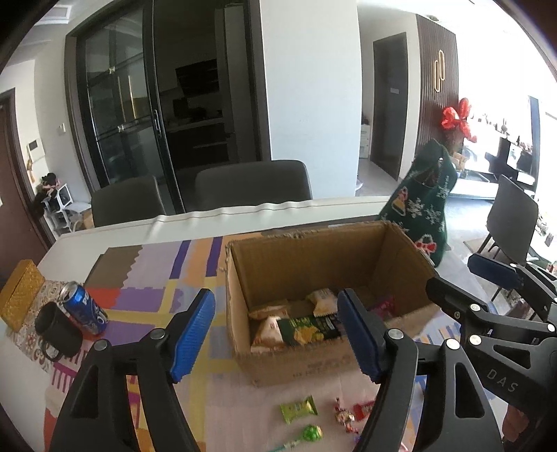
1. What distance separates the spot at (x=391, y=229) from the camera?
27.4 centimeters
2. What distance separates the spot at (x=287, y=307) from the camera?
31.3 centimeters
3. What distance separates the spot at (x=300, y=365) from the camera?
18.5 centimeters
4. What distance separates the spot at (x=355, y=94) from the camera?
104.7 centimeters
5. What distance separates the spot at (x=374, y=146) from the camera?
306.0 centimeters
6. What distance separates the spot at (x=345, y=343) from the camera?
16.2 centimeters
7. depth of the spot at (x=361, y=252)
30.3 centimeters
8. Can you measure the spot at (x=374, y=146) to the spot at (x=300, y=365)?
367.8 centimeters
